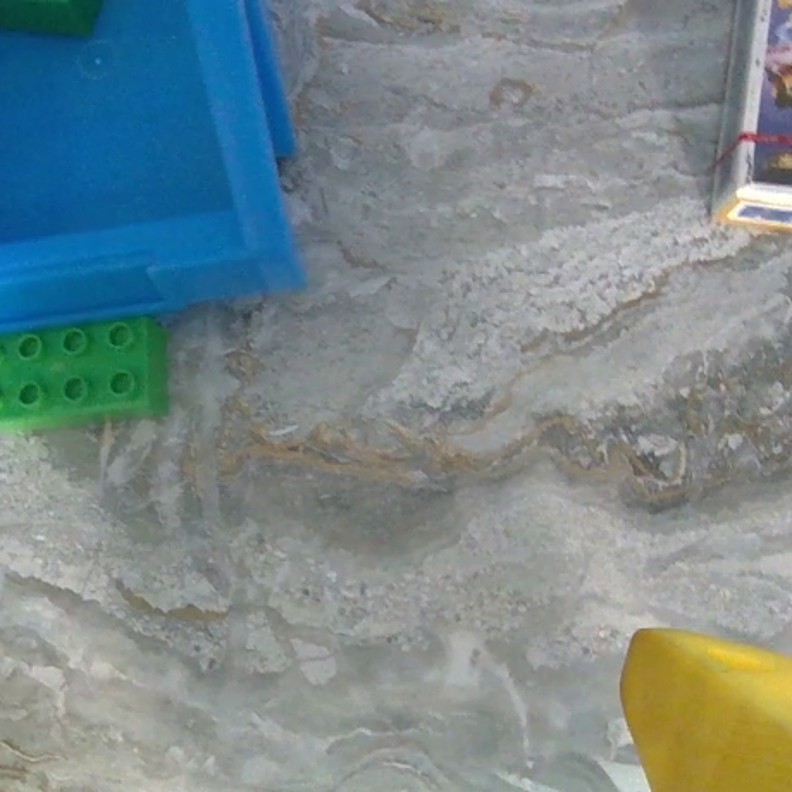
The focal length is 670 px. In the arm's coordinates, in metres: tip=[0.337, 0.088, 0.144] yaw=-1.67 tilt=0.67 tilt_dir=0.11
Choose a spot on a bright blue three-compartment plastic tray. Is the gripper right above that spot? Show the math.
Bright blue three-compartment plastic tray: pixel (57, 283)
Going straight down, the gripper lands at: (367, 606)
Error right in the image ~ -0.084 m
Error up in the image ~ 0.095 m
Image right, in the arm's axes = (cos(yaw), sin(yaw)) = (cos(-1.67), sin(-1.67)) = (-0.099, -0.995)
Image up, in the arm's axes = (-sin(yaw), cos(yaw)) = (0.995, -0.099)
Move = error right * image right + error up * image up = -0.084 * (-0.099, -0.995) + 0.095 * (0.995, -0.099) = (0.103, 0.074) m
New position = tip + move = (0.337, 0.088) + (0.103, 0.074) = (0.440, 0.162) m
Distance to move = sqrt(0.103**2 + 0.074**2) = 0.127 m
Lined up (within 0.02 m)? 0.127 >= 0.02, so no
